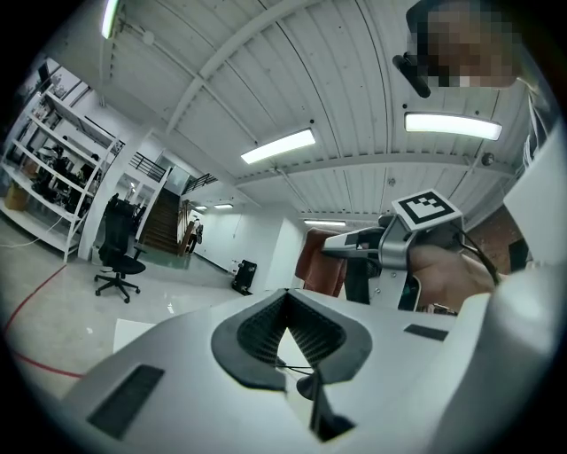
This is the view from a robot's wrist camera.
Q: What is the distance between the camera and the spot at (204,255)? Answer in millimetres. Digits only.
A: 4910
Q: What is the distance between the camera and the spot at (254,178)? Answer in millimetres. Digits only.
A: 2986
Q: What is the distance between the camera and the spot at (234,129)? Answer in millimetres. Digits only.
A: 1928
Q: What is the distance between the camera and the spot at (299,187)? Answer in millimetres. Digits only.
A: 3151
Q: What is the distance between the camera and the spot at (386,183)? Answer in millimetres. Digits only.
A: 2113
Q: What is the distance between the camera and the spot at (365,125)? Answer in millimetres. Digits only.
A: 1341
